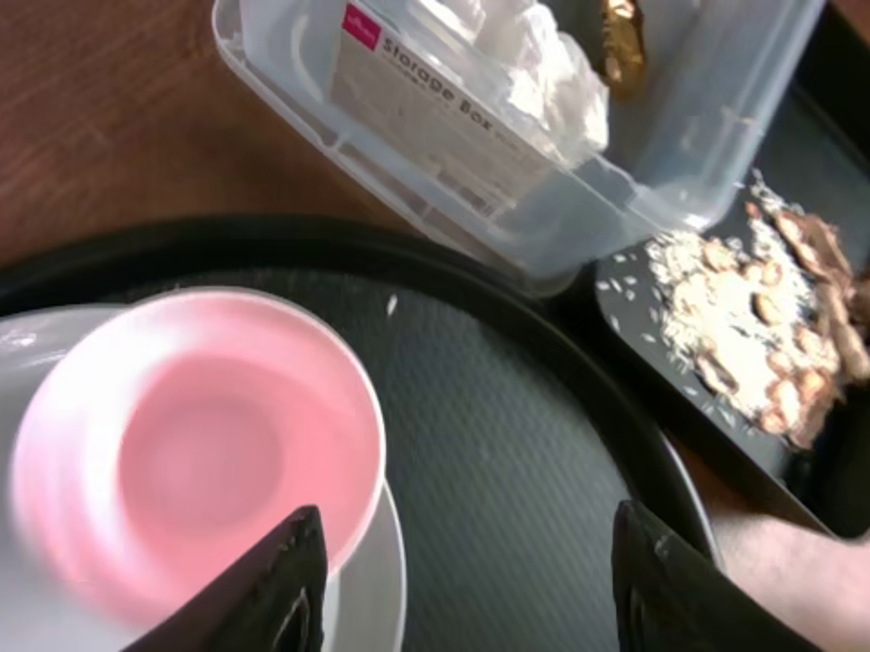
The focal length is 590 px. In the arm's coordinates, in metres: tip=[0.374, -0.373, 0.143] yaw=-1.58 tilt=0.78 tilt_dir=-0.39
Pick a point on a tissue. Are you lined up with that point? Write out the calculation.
Tissue: at (517, 46)
Spot straight below the gripper: (339, 501)
Error right in the picture ≈ 0.056 m
Error up in the picture ≈ 0.188 m
Picture right, in the arm's axes = (cos(yaw), sin(yaw)) = (cos(-1.58), sin(-1.58)) = (-0.009, -1.000)
Picture up, in the arm's axes = (-sin(yaw), cos(yaw)) = (1.000, -0.009)
Move = error right × picture right + error up × picture up = 0.056 × (-0.009, -1.000) + 0.188 × (1.000, -0.009) = (0.187, -0.058) m
Goal = tip + move = (0.374, -0.373) + (0.187, -0.058) = (0.561, -0.431) m
Length of the move = √(0.187² + (-0.058)²) = 0.196 m
Lined up (within 0.02 m)? 0.196 ≥ 0.02, so no
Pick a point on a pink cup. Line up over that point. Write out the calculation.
Pink cup: at (202, 455)
Spot straight below the gripper: (339, 501)
Error right in the picture ≈ -0.050 m
Error up in the picture ≈ 0.017 m
Picture right, in the arm's axes = (cos(yaw), sin(yaw)) = (cos(-1.58), sin(-1.58)) = (-0.009, -1.000)
Picture up, in the arm's axes = (-sin(yaw), cos(yaw)) = (1.000, -0.009)
Move = error right × picture right + error up × picture up = -0.050 × (-0.009, -1.000) + 0.017 × (1.000, -0.009) = (0.017, 0.050) m
Goal = tip + move = (0.374, -0.373) + (0.017, 0.050) = (0.391, -0.323) m
Length of the move = √(0.017² + 0.050²) = 0.053 m
Lined up before moving (within 0.02 m)? 0.053 ≥ 0.02, so no
